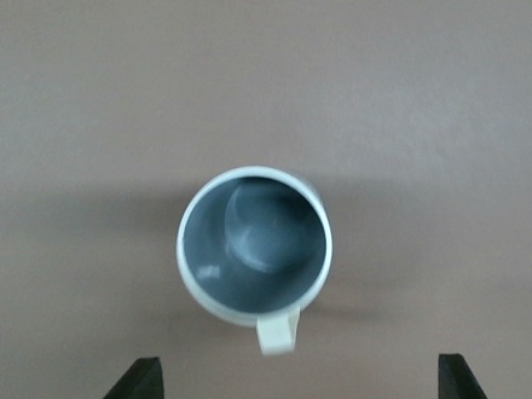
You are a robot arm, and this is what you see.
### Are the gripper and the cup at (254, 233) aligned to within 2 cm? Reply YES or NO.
NO

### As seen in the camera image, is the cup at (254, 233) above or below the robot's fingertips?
above

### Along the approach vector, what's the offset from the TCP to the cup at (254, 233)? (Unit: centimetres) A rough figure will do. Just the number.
17

